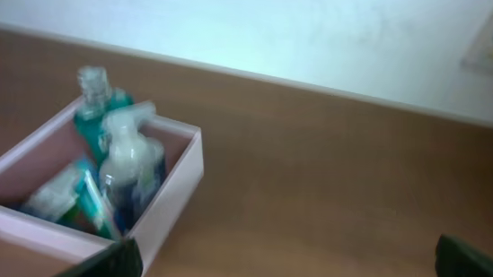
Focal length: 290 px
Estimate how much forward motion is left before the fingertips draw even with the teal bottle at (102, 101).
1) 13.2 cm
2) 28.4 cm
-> 2)
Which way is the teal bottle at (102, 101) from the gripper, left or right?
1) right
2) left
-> 2)
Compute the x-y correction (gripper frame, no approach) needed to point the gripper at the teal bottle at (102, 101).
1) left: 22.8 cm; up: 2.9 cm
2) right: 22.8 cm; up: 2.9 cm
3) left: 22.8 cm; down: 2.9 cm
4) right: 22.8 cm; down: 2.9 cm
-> 3)
